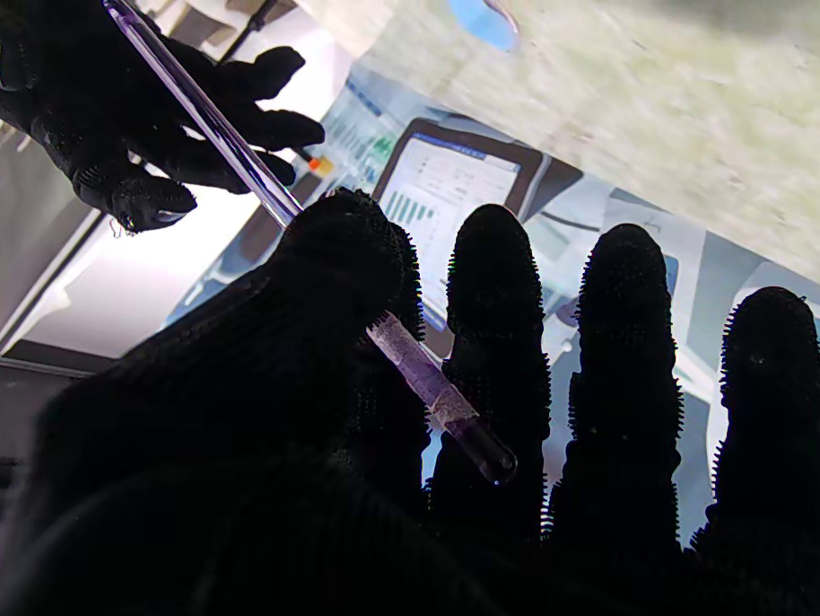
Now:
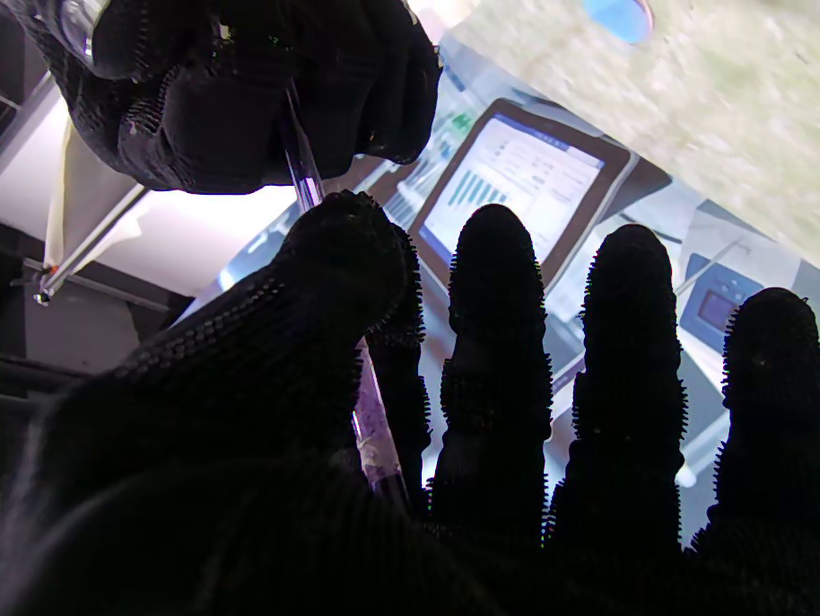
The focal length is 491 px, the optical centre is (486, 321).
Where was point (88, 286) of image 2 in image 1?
[21, 367]
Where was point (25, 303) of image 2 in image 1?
out of view
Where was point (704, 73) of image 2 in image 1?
[571, 70]
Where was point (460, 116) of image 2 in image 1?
[380, 140]
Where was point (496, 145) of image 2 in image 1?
[418, 163]
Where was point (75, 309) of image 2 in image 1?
[14, 394]
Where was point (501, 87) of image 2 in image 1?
[415, 107]
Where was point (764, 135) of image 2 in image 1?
[635, 118]
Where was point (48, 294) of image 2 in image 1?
out of view
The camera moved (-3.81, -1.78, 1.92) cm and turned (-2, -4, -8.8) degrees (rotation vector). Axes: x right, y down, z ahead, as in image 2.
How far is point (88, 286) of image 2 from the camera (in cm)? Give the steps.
In image 1: (21, 367)
Lens distortion: small
Corrected for the turn = (21, 367) rotated by (2, 4, 8.8) degrees = (82, 283)
Shift in x = 82 - 88 = -6 px, too small to triangulate
Estimated depth ~ 320.6 cm
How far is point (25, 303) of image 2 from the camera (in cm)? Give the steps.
In image 1: out of view, so can't triangulate
Estimated depth ~ 266.3 cm
